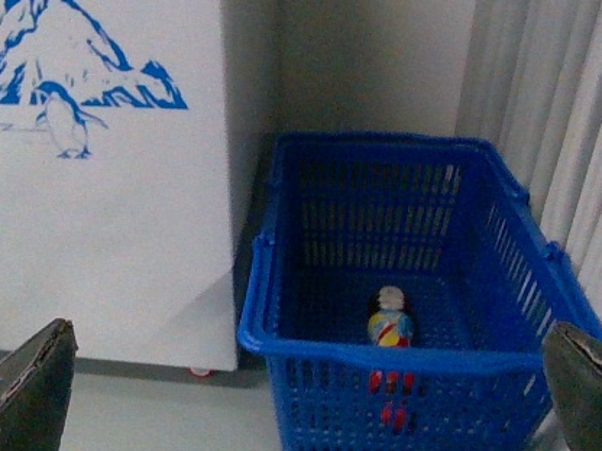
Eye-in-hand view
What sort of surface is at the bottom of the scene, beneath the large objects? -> It is a plain, pale grey floor.
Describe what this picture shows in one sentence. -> A blue plastic basket with a small multicoloured item inside stands beside a white cabinet-like object decorated with a blue mountain and penguin drawing, with dark gripper fingers at the edges.
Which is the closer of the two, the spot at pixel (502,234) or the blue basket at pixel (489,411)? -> The blue basket at pixel (489,411) sits closer.
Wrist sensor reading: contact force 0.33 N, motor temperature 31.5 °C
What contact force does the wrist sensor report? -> The wrist sensor reports a contact force of 0.33 N.
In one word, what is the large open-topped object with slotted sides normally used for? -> Storage
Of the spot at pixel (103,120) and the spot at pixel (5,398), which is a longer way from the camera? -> I think the spot at pixel (103,120).
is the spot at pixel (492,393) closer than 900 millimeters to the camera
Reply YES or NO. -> YES
